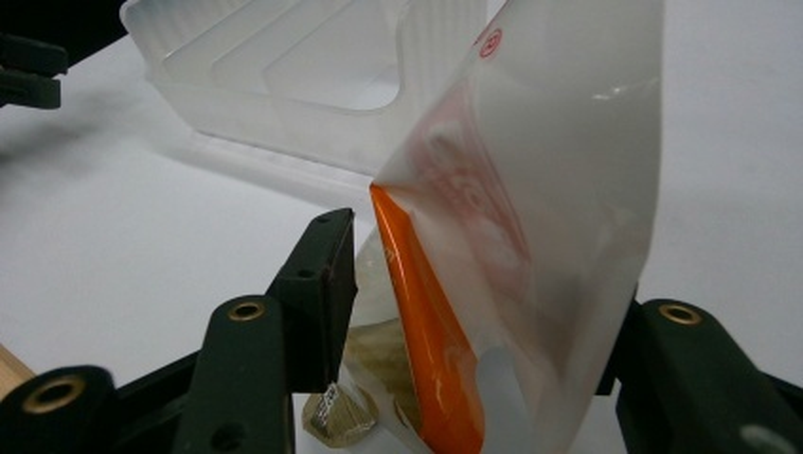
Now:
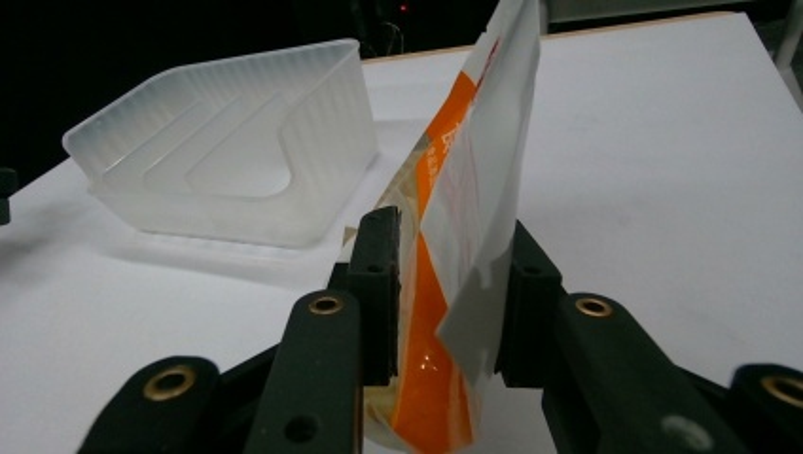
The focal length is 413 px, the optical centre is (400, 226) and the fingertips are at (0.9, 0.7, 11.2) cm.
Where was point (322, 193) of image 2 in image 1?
[428, 119]
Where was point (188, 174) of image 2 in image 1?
[266, 70]
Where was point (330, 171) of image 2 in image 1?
[440, 90]
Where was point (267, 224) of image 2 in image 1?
[355, 144]
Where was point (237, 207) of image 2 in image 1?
[323, 118]
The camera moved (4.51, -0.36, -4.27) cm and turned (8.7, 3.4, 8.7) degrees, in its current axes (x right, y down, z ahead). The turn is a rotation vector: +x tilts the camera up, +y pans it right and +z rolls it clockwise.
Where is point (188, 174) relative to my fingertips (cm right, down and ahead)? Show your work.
Same point in image 1: (266, 70)
Lens distortion: small
Without the rotation = (266, 70) rotated by (-8.7, -3.4, -8.7) degrees = (227, 158)
Shift in x = 227 - 188 = 39 px
Pixels from centre = 227 - 400 = -173 px
Depth = (focal length × move right - pixels from centre × move ahead) / shift = (413 × 4.51 - (-173) × (-4.27)) / 39 = (1862.63 - 738.71) / 39 = 1123.92 / 39 = 28.8 cm
Right of the camera ≈ -15.0 cm
Down from the camera ≈ -3.6 cm
From the fingertips = (right, down, depth) - fingertips = (-15.0, -3.6, 28.8) - (0.9, 0.7, 11.2) = (-15.9, -4.3, 17.6) cm
Would the fingertips close on that exact spot? no
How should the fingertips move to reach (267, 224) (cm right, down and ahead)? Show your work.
Same point in image 1: (355, 144)
Lens distortion: small
Without the rotation = (355, 144) rotated by (-8.7, -3.4, -8.7) degrees = (324, 217)
Shift in x = 324 - 267 = 57 px
Pixels from centre = 324 - 400 = -76 px
Depth = (focal length × move right - pixels from centre × move ahead) / shift = (413 × 4.51 - (-76) × (-4.27)) / 57 = (1862.63 - 324.52) / 57 = 1538.11 / 57 = 27.0 cm
Right of the camera = (x - centre x) × depth / focal length = (267 - 400) × 27.0 / 413 = -8.7 cm
Down from the camera = (y - centre y) × depth / focal length = (224 - 226) × 27.0 / 413 = -0.1 cm
From the fingertips = (right, down, depth) - fingertips = (-8.7, -0.1, 27.0) - (0.9, 0.7, 11.2) = (-9.6, -0.8, 15.8) cm
Would the fingertips close on that exact spot? no
